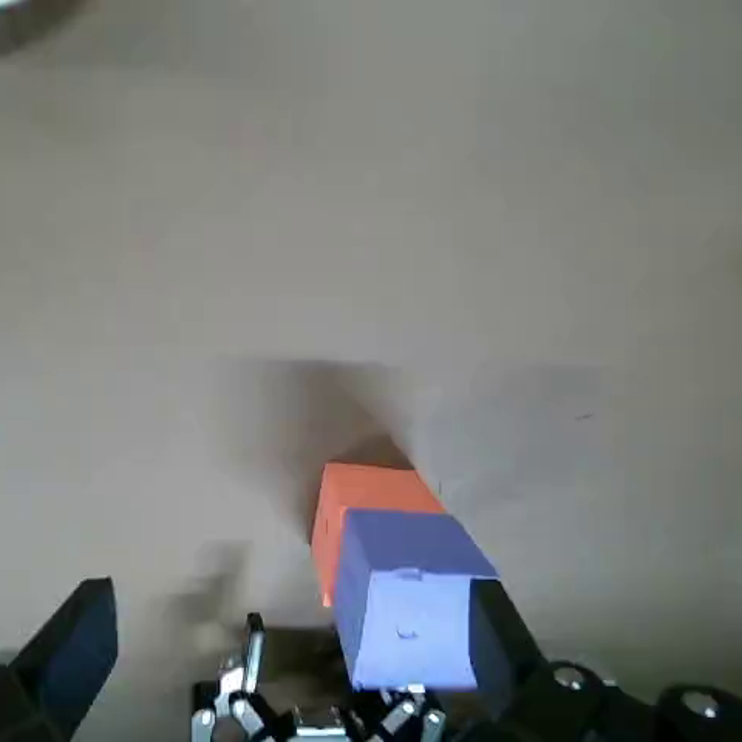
the orange block at 350,486 offset from the fingertips along pointing direction - 0.170 m
left or right from the jaws to the purple block at 408,565 - Right
side shift to align with the orange block at 350,486 - 0.019 m to the right
